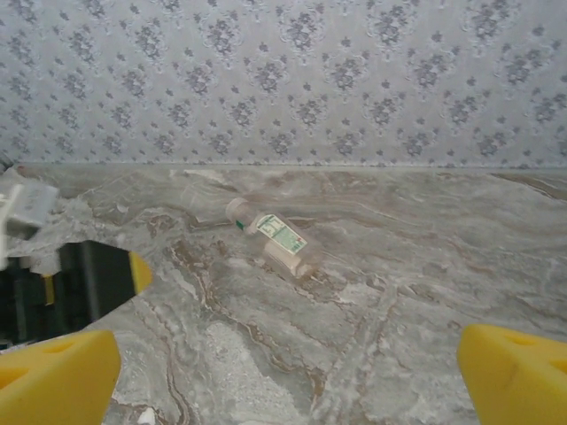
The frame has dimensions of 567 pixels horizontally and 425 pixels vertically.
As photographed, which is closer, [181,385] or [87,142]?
[181,385]

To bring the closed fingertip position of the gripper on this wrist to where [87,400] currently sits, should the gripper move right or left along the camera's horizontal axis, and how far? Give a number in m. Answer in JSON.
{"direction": "left", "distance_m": 0.047}

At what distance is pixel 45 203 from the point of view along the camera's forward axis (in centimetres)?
28.4

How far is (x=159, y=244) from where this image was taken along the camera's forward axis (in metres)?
0.555

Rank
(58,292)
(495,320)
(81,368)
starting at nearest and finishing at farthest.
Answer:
(81,368) < (58,292) < (495,320)

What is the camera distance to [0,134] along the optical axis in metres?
0.722

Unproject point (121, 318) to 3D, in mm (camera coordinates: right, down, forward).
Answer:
(-227, 147, 480)

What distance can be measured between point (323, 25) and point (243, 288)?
372 mm

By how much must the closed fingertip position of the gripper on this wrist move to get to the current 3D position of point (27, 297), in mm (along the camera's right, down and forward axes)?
(-176, 23, 140)

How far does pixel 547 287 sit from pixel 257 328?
368 mm

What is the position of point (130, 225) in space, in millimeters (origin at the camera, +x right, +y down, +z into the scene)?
(-264, 21, 591)

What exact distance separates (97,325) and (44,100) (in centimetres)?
43.5

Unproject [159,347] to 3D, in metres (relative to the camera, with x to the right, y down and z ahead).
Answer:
(-0.163, 0.175, 0.446)

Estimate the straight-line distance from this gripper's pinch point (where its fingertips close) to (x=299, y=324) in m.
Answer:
0.365

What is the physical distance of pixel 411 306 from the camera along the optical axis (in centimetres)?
43.6

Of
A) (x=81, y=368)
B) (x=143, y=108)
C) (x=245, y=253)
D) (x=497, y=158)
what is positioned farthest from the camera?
(x=143, y=108)

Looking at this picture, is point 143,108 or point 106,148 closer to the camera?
point 143,108

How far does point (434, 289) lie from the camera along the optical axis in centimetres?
44.5

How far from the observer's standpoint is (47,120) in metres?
0.670

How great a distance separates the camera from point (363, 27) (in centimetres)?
44.8

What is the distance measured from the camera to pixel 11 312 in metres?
0.241

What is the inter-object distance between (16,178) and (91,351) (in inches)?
33.01

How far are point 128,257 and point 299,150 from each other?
0.411 metres

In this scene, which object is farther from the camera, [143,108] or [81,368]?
[143,108]

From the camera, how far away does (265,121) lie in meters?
0.590

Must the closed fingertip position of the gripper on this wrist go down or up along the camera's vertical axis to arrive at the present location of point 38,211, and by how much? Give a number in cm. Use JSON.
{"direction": "up", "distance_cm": 3.7}

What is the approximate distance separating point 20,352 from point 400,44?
0.505 meters
